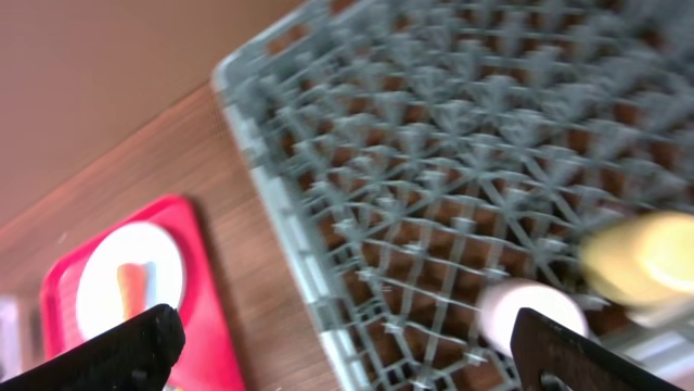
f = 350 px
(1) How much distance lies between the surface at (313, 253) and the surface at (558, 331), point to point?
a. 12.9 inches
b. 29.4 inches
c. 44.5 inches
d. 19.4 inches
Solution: a
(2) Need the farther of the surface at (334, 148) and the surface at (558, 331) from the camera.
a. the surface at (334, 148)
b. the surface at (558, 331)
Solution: a
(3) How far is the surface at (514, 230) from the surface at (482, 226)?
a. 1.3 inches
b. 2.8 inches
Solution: a
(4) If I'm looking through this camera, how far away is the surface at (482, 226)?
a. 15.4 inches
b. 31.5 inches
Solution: a
